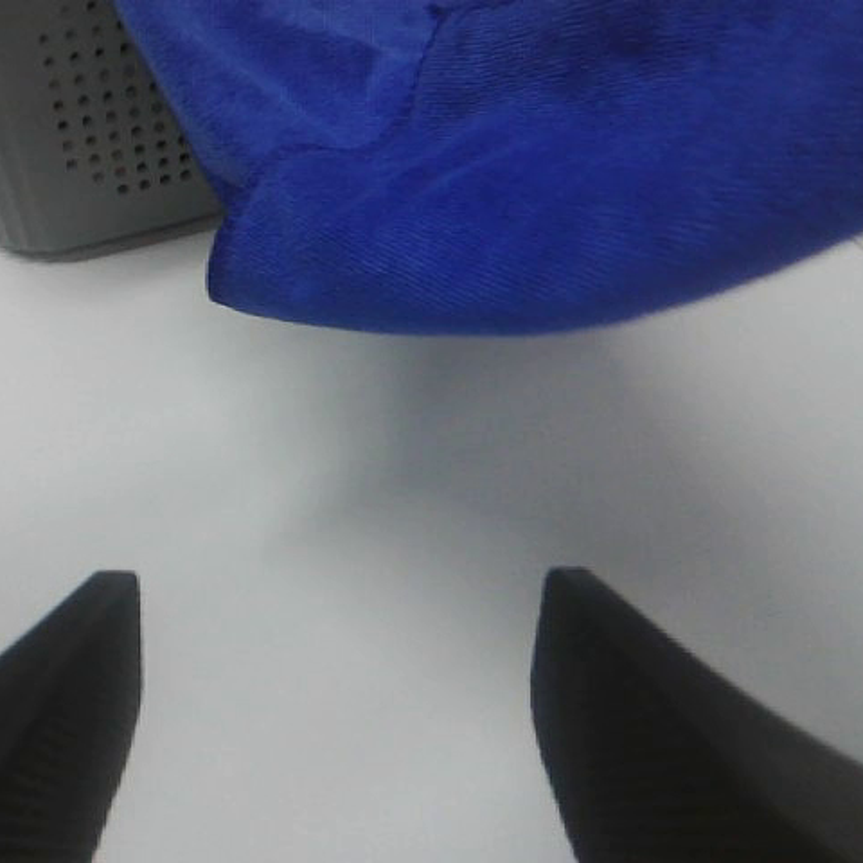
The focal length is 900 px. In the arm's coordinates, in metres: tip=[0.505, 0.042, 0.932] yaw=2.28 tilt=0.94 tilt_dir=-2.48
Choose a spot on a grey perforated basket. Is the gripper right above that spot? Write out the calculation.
Grey perforated basket: at (38, 115)
Where the gripper would land: (282, 840)
Error right in the picture: about -0.106 m
Error up in the picture: about 0.259 m
Picture right, in the arm's axes = (cos(yaw), sin(yaw)) = (cos(2.28), sin(2.28)) = (-0.651, 0.759)
Picture up, in the arm's axes = (-sin(yaw), cos(yaw)) = (-0.759, -0.651)
Move = error right * picture right + error up * picture up = -0.106 * (-0.651, 0.759) + 0.259 * (-0.759, -0.651) = (-0.128, -0.249) m
Goal = tip + move = (0.505, 0.042) + (-0.128, -0.249) = (0.377, -0.207) m
Distance to move = sqrt((-0.128)^2 + (-0.249)^2) = 0.280 m
Lined up (within 0.02 m)? 0.280 >= 0.02, so no
